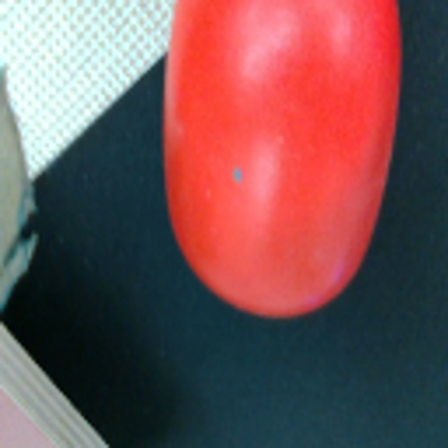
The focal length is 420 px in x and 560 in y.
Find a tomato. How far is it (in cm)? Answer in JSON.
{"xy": [281, 148], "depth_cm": 8.2}
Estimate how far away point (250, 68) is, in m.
0.078
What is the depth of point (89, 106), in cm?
12.1
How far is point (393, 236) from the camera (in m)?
0.142
